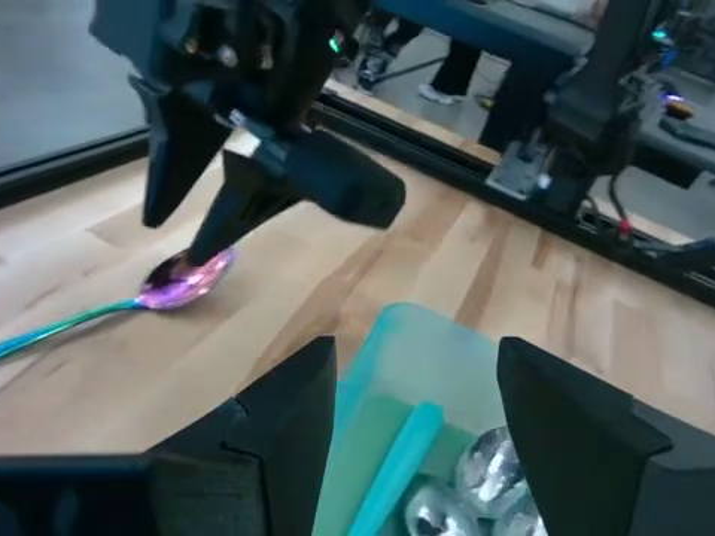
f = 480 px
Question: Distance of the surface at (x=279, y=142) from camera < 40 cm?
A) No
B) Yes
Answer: B)

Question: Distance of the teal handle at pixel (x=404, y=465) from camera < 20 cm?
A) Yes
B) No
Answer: B)

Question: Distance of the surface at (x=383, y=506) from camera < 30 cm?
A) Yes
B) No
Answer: A)

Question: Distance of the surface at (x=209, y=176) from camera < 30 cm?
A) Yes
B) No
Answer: B)

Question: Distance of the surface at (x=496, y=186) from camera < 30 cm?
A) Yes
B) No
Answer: B)

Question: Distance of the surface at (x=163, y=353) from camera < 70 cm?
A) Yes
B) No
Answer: A)

